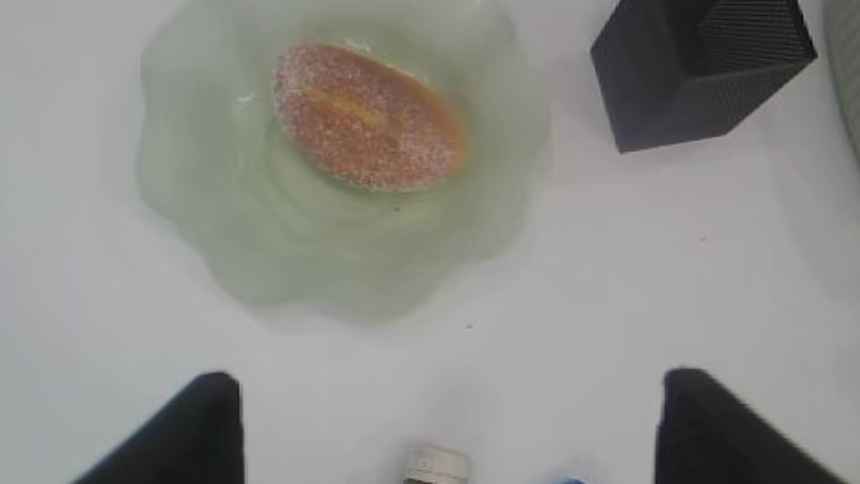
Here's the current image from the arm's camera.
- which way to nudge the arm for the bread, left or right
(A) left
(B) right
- (A) left
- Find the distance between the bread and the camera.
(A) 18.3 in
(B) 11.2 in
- (A) 18.3 in
